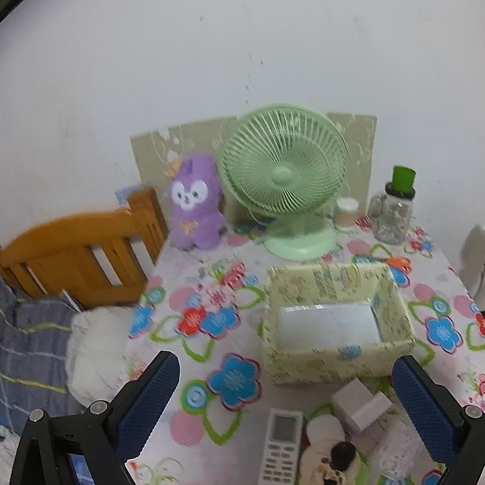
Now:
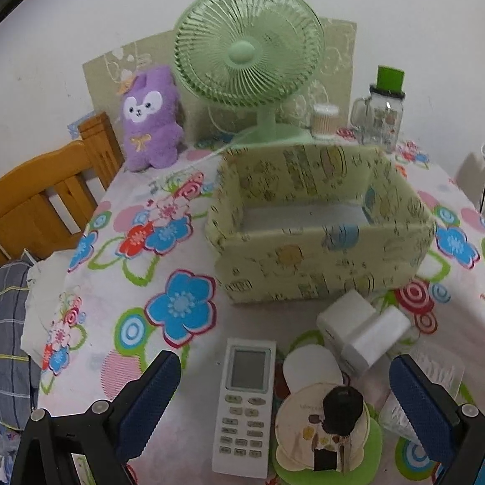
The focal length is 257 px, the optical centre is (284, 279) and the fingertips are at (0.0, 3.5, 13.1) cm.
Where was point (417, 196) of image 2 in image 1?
[406, 314]
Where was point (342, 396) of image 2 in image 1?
[343, 448]
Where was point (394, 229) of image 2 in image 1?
[385, 347]
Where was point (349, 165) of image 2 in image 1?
[362, 279]
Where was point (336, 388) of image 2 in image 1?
[340, 443]
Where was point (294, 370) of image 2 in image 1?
[314, 431]
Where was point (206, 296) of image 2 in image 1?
[253, 376]
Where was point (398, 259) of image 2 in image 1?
[388, 361]
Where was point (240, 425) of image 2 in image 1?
[277, 463]
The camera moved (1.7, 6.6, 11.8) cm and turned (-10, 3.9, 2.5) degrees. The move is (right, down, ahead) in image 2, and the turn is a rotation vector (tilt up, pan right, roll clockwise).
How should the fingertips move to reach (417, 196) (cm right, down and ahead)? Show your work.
Same point in image 1: (406, 314)
Lens distortion: too large to triangulate
Depth by eye: about 21.5 cm
Right of the camera: about 12.9 cm
Down from the camera: about -8.0 cm
Offset = (right, down, depth) - fingertips = (12.9, -8.0, 21.5) - (0.0, 3.5, 13.1) = (12.9, -11.5, 8.4) cm
Between the fingers? no
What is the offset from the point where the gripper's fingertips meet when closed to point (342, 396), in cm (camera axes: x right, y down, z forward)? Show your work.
Same point in image 1: (343, 448)
Lens distortion: too large to triangulate
Depth by eye: about 17.6 cm
Right of the camera: about 4.4 cm
Down from the camera: about 8.8 cm
Offset = (right, down, depth) - fingertips = (4.4, 8.8, 17.6) - (0.0, 3.5, 13.1) = (4.4, 5.3, 4.5) cm
Between the fingers? no
